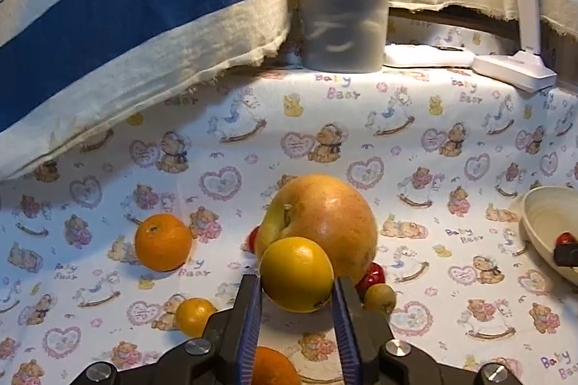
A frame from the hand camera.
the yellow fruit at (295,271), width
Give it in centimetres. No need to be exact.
3 centimetres.
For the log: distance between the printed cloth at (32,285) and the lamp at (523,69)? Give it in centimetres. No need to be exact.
56 centimetres.
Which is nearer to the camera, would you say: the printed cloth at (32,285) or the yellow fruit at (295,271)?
The yellow fruit.
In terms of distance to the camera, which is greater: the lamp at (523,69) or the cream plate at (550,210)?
The cream plate.
